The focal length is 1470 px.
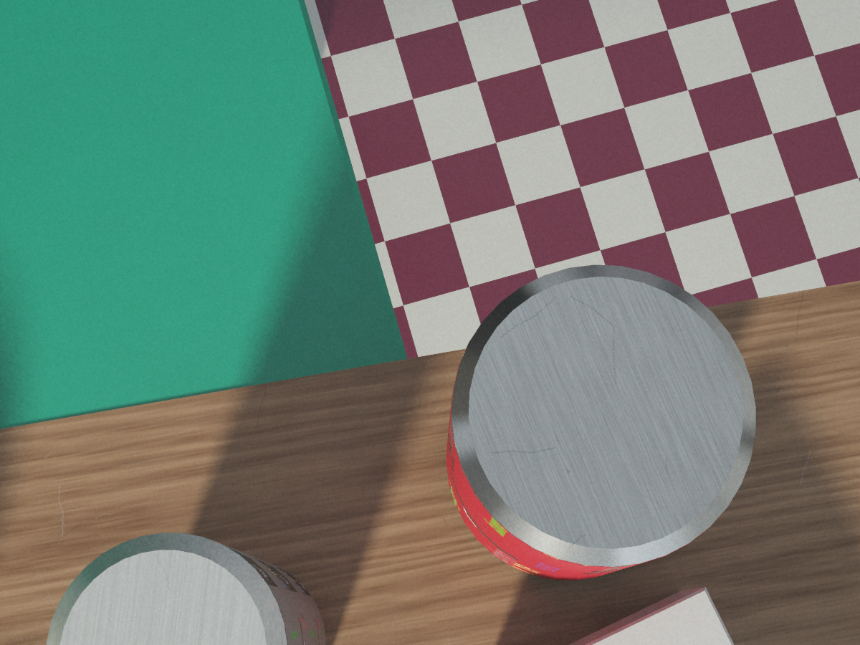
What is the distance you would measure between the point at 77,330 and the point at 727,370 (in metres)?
0.217

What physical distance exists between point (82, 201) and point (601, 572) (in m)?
0.209

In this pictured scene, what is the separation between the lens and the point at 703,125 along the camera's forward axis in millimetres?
1309

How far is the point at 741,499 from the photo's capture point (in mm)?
460

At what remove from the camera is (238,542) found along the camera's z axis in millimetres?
457

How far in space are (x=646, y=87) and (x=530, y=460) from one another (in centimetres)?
100.9

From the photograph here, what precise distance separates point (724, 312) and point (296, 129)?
15.1cm

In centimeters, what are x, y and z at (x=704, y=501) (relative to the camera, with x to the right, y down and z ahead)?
(6.5, 4.2, 35.0)

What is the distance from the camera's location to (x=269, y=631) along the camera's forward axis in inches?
12.64

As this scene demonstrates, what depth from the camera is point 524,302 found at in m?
0.360

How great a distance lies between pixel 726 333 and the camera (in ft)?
1.185

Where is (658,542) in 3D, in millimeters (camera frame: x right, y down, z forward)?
(54, 52, 349)

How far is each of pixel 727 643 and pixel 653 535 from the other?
0.261 feet

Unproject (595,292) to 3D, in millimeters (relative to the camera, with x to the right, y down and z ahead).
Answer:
(41, -7, 360)

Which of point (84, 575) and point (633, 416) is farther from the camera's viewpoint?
point (633, 416)

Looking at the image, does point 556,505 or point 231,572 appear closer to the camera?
point 231,572

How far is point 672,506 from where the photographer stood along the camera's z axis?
35.0 cm

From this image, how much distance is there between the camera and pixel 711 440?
0.353 m

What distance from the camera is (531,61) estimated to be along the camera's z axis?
4.335ft

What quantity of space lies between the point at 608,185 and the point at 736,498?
0.858 metres
